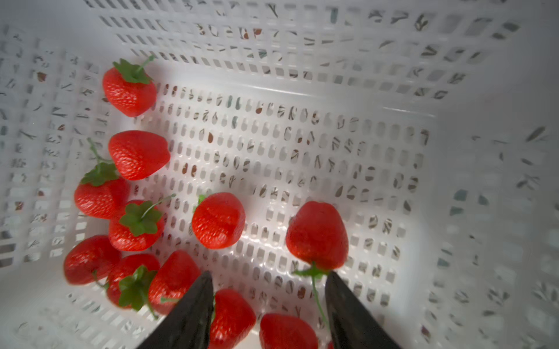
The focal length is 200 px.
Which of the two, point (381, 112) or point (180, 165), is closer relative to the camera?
point (381, 112)

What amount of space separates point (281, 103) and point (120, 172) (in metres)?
0.143

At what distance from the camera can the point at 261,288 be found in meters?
0.167

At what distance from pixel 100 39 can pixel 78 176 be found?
11.2cm

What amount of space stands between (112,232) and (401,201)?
22.6cm

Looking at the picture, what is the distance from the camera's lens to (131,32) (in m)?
0.150

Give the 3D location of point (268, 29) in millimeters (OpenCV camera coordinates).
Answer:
(-2, -74, 110)

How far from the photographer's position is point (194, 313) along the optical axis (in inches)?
2.63

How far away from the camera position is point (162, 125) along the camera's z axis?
0.635ft

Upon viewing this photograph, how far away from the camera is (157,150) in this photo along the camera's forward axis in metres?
0.170

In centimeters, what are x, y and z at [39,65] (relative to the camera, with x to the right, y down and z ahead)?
(-16.6, -7.0, 14.0)

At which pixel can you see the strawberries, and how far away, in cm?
(217,220), 13.9 cm

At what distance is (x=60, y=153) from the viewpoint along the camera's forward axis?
16.1cm

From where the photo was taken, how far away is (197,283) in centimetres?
8.0

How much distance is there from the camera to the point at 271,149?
0.541ft

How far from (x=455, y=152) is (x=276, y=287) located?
0.163m

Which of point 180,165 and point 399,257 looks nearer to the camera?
point 399,257
